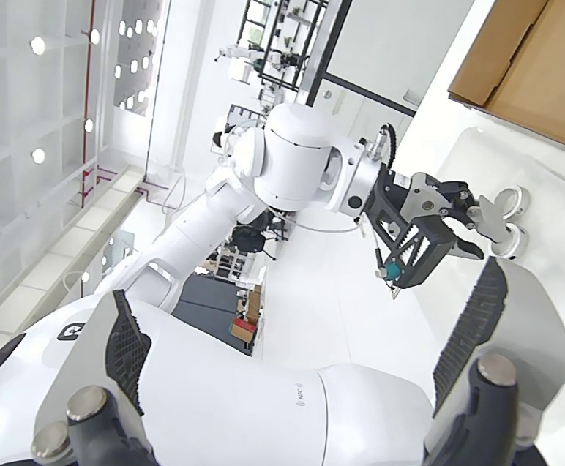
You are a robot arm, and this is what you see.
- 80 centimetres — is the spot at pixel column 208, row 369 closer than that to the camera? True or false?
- true
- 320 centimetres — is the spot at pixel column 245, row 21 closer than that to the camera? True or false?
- false
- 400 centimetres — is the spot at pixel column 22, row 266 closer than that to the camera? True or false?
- false
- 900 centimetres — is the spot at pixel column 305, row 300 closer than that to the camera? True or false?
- true
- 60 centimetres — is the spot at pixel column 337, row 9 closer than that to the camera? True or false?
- false
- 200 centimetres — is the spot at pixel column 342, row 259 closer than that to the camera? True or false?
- false
